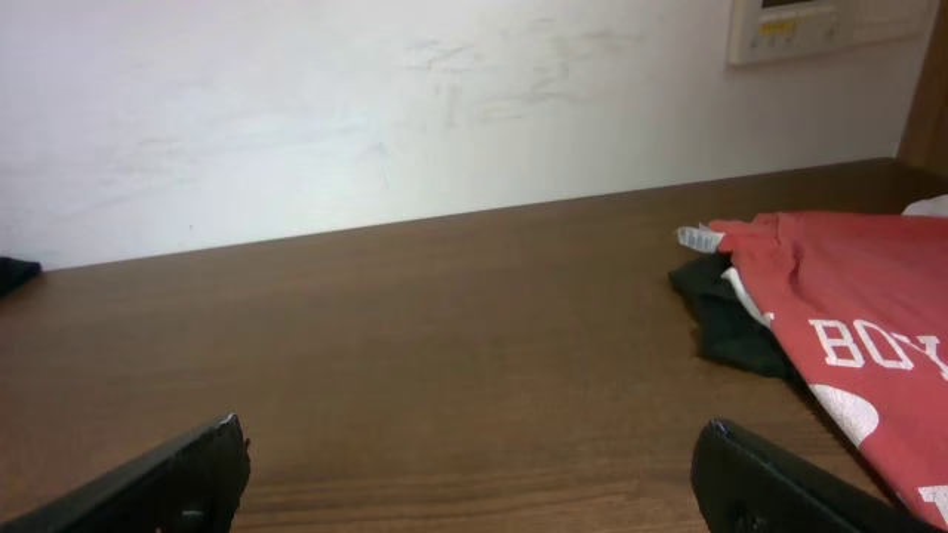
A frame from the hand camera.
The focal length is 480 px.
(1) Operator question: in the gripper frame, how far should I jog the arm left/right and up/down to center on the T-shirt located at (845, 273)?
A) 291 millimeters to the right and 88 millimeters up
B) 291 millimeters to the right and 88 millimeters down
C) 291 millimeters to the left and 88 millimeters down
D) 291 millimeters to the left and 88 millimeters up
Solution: B
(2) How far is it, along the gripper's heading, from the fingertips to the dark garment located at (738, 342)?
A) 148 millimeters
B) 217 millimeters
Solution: B
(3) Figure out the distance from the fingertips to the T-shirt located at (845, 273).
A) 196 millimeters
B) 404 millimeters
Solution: B
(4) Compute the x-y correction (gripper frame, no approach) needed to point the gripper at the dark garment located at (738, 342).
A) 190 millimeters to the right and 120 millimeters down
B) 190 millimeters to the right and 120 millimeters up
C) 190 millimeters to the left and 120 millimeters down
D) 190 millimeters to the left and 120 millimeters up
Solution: A
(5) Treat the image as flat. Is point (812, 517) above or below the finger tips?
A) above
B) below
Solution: B
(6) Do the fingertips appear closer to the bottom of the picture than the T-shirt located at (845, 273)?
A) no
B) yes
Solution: B
